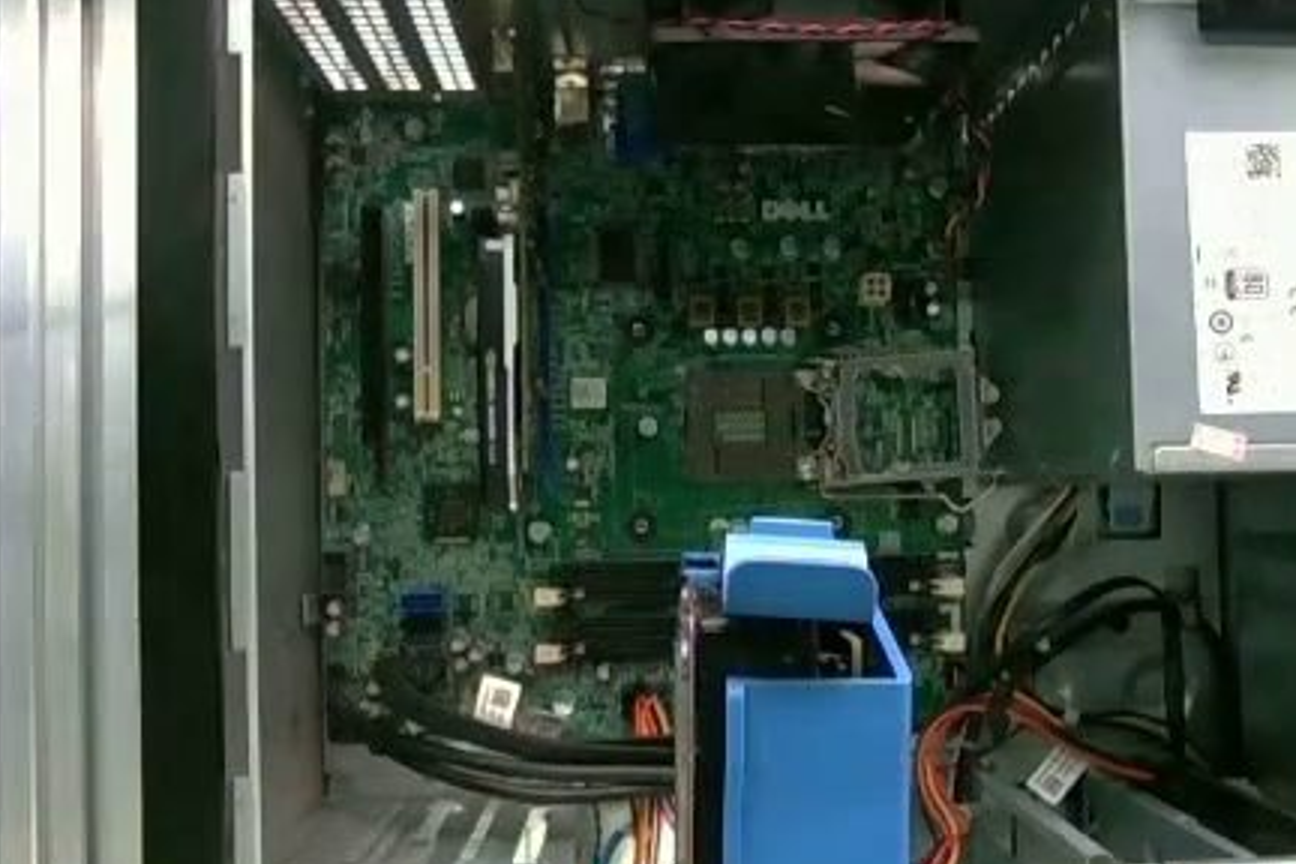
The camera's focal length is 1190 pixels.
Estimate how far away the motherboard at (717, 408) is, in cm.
44.2
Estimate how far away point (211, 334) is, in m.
0.293
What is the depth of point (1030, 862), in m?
0.390
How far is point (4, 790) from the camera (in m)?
0.453
